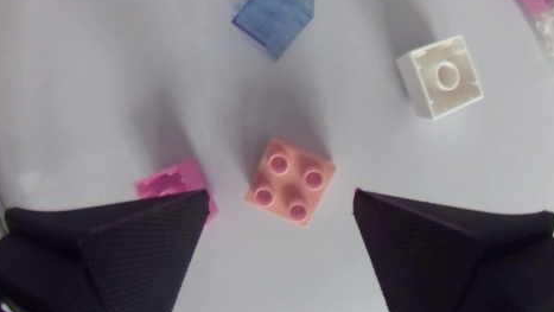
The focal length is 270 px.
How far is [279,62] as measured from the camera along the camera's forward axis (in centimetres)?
12.7

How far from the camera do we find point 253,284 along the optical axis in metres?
0.148

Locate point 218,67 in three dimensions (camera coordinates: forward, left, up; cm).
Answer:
(13.1, 3.0, 4.5)

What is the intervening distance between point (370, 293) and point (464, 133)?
0.351 feet

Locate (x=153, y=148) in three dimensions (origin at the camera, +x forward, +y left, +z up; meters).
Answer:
(0.143, 0.070, 0.003)

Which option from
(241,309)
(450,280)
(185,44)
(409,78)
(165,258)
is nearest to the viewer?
(450,280)

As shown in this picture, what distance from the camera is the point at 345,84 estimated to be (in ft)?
0.410

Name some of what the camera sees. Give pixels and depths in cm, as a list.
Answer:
- four-stud brick [290,183]: 11.6 cm
- single-stud brick [441,76]: 10.1 cm

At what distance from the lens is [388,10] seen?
0.116 metres

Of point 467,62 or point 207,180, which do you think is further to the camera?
point 207,180

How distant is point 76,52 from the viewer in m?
0.141

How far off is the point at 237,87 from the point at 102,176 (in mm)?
109

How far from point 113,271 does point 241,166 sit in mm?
89

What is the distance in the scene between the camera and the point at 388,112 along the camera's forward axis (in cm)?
12.5

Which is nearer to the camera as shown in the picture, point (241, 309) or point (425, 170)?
point (425, 170)

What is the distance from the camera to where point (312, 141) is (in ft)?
0.431

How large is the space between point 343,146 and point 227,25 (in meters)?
0.086

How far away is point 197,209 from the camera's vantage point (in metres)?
0.112
